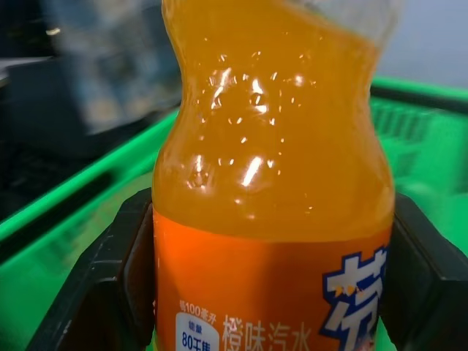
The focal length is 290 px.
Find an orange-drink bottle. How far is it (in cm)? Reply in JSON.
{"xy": [274, 168], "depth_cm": 5.9}
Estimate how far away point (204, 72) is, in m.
0.07
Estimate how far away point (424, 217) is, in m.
0.07
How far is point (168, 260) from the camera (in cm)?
6.3
